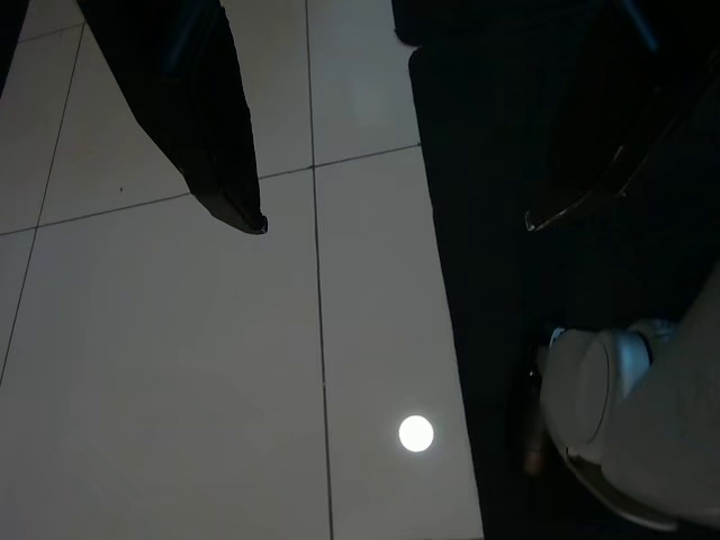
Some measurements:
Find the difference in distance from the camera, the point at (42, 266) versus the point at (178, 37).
49.9 cm
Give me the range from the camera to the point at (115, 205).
56.9 cm
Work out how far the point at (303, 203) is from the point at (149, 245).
19.8 cm
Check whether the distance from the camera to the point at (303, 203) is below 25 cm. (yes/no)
no
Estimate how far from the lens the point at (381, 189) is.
45.6 cm
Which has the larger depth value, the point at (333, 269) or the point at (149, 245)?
the point at (149, 245)
